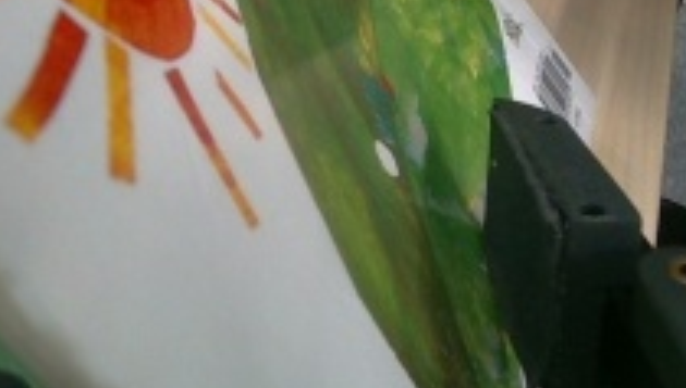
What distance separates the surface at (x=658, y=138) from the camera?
22.1 centimeters

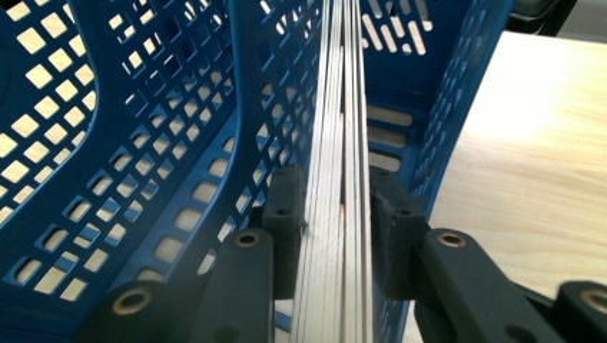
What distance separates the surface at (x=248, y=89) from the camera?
12.8 centimeters

